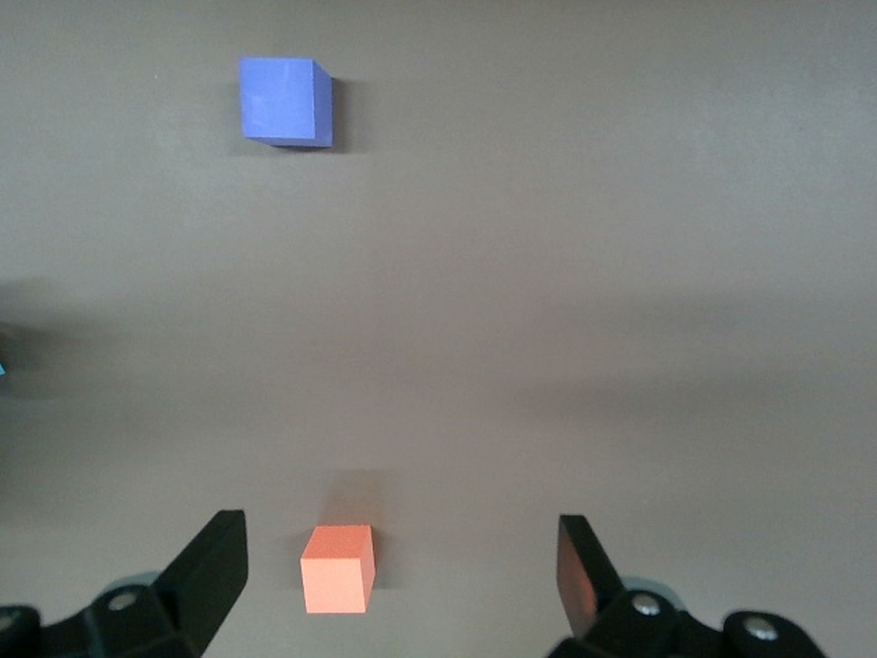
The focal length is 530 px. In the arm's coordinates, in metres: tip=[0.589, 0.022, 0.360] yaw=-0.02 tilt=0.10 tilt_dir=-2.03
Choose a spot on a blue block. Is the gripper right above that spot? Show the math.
Blue block: pixel (284, 89)
Where the gripper would land: (442, 316)
Gap right in the picture: about -0.123 m
Gap up in the picture: about 0.197 m
Picture right, in the arm's axes = (cos(yaw), sin(yaw)) = (cos(-0.02), sin(-0.02)) = (1.000, -0.020)
Picture up, in the arm's axes = (-sin(yaw), cos(yaw)) = (0.020, 1.000)
Move = gap right * picture right + gap up * picture up = -0.123 * (1.000, -0.020) + 0.197 * (0.020, 1.000) = (-0.119, 0.199) m
New position = tip + move = (0.589, 0.022) + (-0.119, 0.199) = (0.470, 0.221) m
Distance to move = sqrt((-0.119)^2 + 0.199^2) = 0.232 m
Lined up (within 0.02 m)? 0.232 >= 0.02, so no
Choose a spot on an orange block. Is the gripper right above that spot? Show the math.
Orange block: pixel (339, 554)
Where the gripper would land: (442, 316)
Gap right in the picture: about -0.104 m
Gap up in the picture: about -0.234 m
Picture right, in the arm's axes = (cos(yaw), sin(yaw)) = (cos(-0.02), sin(-0.02)) = (1.000, -0.020)
Picture up, in the arm's axes = (-sin(yaw), cos(yaw)) = (0.020, 1.000)
Move = gap right * picture right + gap up * picture up = -0.104 * (1.000, -0.020) + (-0.234) * (0.020, 1.000) = (-0.109, -0.232) m
New position = tip + move = (0.589, 0.022) + (-0.109, -0.232) = (0.480, -0.210) m
Distance to move = sqrt((-0.109)^2 + (-0.232)^2) = 0.256 m
Lined up (within 0.02 m)? 0.256 >= 0.02, so no
